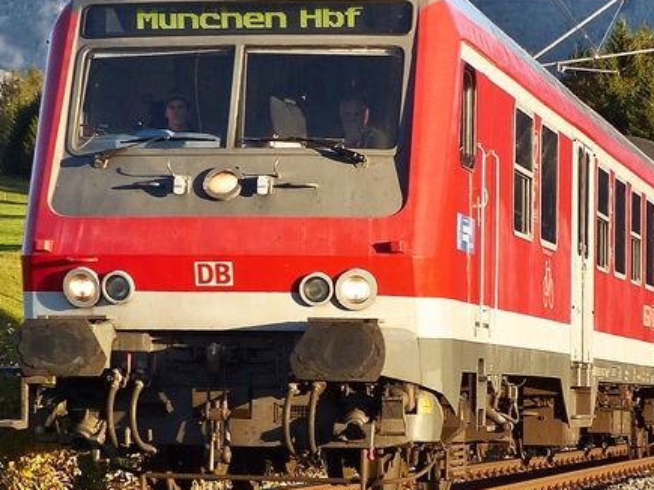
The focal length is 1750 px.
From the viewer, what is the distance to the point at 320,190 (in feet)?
35.8

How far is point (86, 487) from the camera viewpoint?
17.4 m

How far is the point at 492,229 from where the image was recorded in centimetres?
1236

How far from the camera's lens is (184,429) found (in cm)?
1092

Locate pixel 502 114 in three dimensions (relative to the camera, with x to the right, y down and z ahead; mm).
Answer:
(1266, -939, 12725)

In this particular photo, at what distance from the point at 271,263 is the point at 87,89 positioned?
1838mm

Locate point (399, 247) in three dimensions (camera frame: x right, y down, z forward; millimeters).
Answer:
(437, 13, 10701)

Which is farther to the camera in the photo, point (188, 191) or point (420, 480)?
point (420, 480)

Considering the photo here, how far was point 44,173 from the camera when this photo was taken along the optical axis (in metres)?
11.3

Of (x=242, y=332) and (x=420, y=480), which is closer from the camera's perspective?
(x=242, y=332)

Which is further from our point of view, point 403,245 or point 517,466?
point 517,466

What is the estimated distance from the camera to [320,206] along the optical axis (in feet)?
35.6

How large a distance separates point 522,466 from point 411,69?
11.4 meters

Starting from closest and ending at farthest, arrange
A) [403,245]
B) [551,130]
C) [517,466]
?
[403,245] → [551,130] → [517,466]

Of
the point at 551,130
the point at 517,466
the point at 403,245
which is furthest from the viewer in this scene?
the point at 517,466

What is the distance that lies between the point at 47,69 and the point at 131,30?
2.14 ft

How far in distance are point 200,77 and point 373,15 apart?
1.18 m

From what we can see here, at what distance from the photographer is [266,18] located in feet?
37.3

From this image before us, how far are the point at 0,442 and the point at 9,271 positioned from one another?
32.4 metres

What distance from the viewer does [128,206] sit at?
1100 cm

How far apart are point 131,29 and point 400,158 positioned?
2.02m

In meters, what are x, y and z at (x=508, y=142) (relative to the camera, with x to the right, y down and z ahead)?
(1.33, -0.75, 12.89)

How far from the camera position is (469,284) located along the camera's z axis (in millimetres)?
11687
